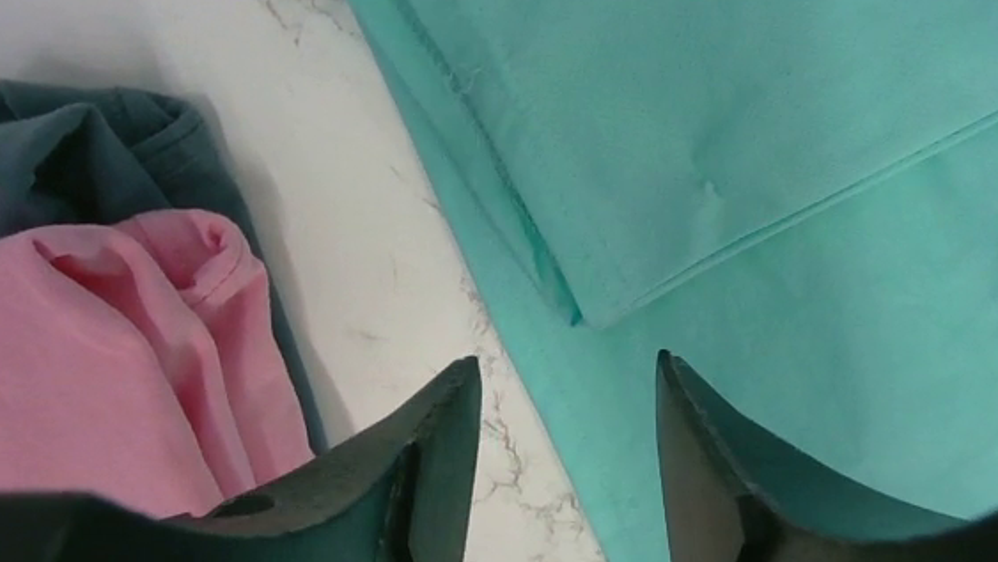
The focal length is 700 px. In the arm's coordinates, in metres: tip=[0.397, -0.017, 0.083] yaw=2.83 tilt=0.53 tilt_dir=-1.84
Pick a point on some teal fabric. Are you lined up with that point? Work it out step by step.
Teal fabric: pixel (926, 328)
Spot straight below the gripper: (573, 274)
Gap right in the picture: about 0.114 m
Gap up in the picture: about -0.020 m
Picture right, in the arm's axes = (cos(yaw), sin(yaw)) = (cos(2.83), sin(2.83)) = (-0.952, 0.307)
Picture up, in the arm's axes = (-sin(yaw), cos(yaw)) = (-0.307, -0.952)
Move = gap right * picture right + gap up * picture up = 0.114 * (-0.952, 0.307) + (-0.020) * (-0.307, -0.952) = (-0.102, 0.054) m
Target = tip + move = (0.397, -0.017) + (-0.102, 0.054) = (0.295, 0.037) m
Distance to move = sqrt((-0.102)^2 + 0.054^2) = 0.115 m
Lined up (within 0.02 m)? 0.115 >= 0.02, so no
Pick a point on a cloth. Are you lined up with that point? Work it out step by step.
Cloth: pixel (84, 156)
Spot straight below the gripper: (573, 274)
Gap right in the picture: about -0.119 m
Gap up in the picture: about 0.043 m
Picture right, in the arm's axes = (cos(yaw), sin(yaw)) = (cos(2.83), sin(2.83)) = (-0.952, 0.307)
Picture up, in the arm's axes = (-sin(yaw), cos(yaw)) = (-0.307, -0.952)
Move = gap right * picture right + gap up * picture up = -0.119 * (-0.952, 0.307) + 0.043 * (-0.307, -0.952) = (0.100, -0.077) m
Target = tip + move = (0.397, -0.017) + (0.100, -0.077) = (0.497, -0.094) m
Distance to move = sqrt(0.100^2 + (-0.077)^2) = 0.126 m
Lined up (within 0.02 m)? 0.126 >= 0.02, so no
